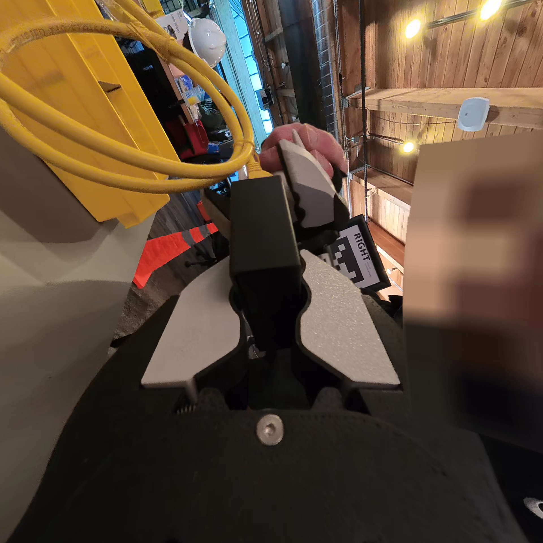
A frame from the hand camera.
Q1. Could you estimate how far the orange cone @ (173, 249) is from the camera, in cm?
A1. Roughly 151.3cm.

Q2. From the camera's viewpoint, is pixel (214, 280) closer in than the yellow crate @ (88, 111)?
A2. Yes.

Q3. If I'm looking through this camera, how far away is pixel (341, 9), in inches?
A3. Roughly 122.2in.

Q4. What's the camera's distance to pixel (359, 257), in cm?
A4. Roughly 73.1cm.

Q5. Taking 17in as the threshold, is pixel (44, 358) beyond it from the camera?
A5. No.

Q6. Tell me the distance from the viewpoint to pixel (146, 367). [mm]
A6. Roughly 65mm.

